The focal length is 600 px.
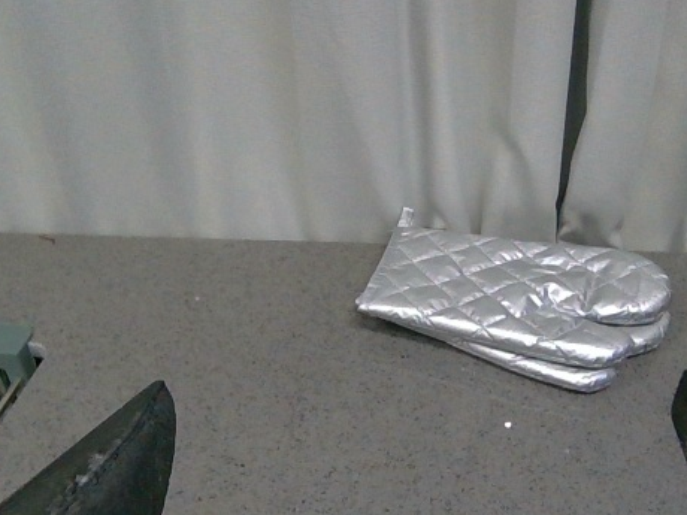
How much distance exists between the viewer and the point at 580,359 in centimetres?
46.0

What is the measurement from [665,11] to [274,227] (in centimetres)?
42.5

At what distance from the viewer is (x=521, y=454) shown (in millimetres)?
416

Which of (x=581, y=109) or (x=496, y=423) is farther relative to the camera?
(x=581, y=109)

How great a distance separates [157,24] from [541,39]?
348mm

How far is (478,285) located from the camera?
53.0 cm

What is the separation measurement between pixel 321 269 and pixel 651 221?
37.0cm

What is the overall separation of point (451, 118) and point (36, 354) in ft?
1.439

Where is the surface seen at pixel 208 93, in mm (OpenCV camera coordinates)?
(-131, -159, 589)

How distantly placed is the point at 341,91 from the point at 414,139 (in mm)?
90

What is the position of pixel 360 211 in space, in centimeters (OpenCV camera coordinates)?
(1.9, -4.9, 64.3)

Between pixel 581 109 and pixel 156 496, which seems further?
pixel 581 109

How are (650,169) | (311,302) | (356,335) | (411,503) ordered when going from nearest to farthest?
1. (411,503)
2. (356,335)
3. (311,302)
4. (650,169)

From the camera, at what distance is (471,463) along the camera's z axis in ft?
1.341

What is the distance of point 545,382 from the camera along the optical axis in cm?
47.8

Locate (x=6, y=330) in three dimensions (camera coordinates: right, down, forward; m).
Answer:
(-0.293, 0.064, 0.522)

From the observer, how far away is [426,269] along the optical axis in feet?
1.802

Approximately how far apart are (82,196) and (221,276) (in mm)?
189

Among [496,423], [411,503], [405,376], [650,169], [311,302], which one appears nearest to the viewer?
[411,503]

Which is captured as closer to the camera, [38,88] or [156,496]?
[156,496]

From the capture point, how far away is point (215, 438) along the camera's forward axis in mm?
426

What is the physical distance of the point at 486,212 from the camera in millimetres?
641

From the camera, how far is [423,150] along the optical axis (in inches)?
24.28
